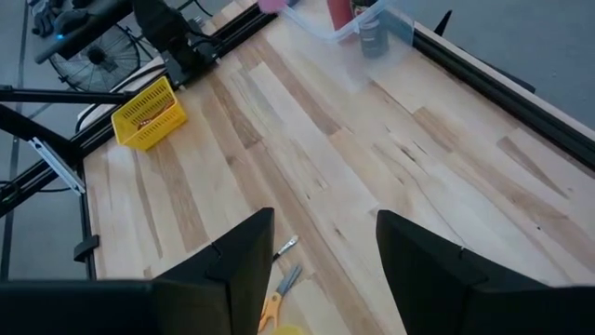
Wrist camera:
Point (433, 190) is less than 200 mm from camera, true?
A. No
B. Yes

A

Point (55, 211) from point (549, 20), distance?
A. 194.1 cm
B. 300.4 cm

B

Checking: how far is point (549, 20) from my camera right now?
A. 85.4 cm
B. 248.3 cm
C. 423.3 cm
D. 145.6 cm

D

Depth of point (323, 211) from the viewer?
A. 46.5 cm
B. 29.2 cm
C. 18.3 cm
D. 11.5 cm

A

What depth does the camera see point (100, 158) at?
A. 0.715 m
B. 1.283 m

A

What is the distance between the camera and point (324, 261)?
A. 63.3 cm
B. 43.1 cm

B

